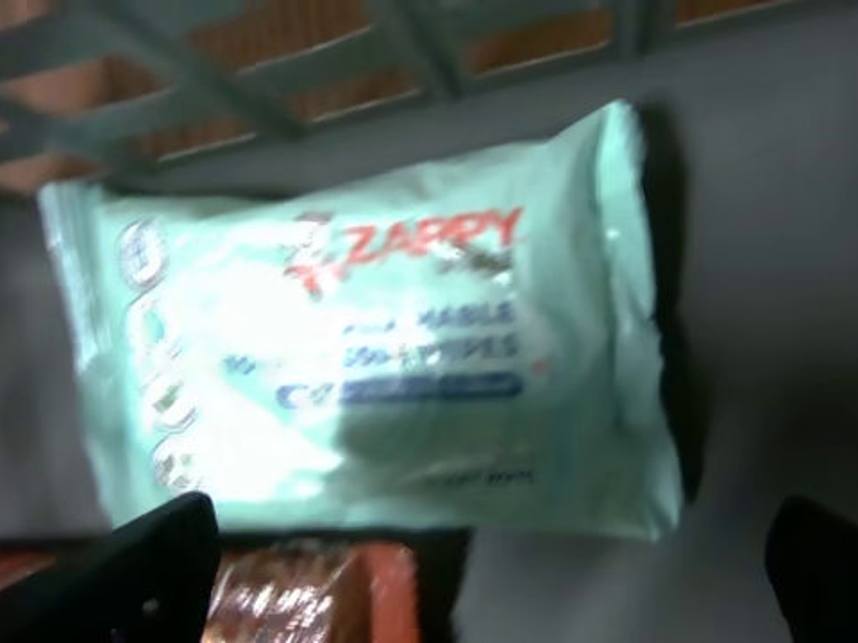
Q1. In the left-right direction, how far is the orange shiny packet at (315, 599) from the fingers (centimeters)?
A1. It comes to 3.3 centimeters left.

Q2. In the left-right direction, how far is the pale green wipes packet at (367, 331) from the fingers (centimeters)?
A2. It comes to 2.2 centimeters left.

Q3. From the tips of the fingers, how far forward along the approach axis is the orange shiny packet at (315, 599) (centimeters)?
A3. 0.7 centimeters or so.

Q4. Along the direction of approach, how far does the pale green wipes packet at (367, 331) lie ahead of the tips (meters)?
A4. The pale green wipes packet at (367, 331) is 0.027 meters ahead.

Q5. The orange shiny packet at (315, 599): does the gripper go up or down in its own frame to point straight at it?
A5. For pointing at the orange shiny packet at (315, 599), the required vertical shift in the gripper's own frame is down.

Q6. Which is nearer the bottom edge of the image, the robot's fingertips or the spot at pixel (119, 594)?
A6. The spot at pixel (119, 594) is nearer the bottom of the image than the robot's fingertips.

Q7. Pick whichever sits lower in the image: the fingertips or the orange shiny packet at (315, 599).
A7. The orange shiny packet at (315, 599) is lower in the image.

